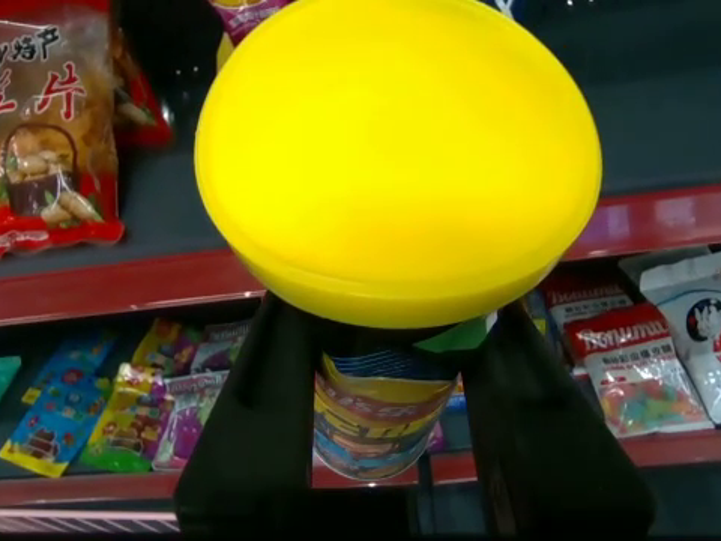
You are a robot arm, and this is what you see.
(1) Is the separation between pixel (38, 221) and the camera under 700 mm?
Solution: yes
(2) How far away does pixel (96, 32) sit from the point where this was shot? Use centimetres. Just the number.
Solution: 42.5
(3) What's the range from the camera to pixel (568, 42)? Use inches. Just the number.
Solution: 18.8
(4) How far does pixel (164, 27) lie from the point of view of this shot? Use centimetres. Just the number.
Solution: 52.2
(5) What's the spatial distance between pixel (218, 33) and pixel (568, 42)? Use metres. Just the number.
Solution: 0.357
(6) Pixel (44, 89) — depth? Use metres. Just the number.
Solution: 0.390
